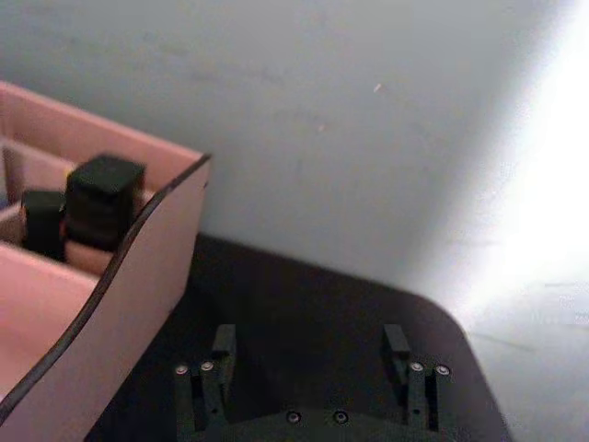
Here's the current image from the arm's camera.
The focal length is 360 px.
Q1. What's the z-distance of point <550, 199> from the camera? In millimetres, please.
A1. 373 mm

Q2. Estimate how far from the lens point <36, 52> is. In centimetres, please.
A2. 33.0 cm

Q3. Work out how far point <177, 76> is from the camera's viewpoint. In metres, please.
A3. 0.334 m

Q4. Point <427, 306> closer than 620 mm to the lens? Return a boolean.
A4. true

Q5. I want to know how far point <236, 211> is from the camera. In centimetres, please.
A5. 40.2 cm

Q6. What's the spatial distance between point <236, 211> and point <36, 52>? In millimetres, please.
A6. 237 mm

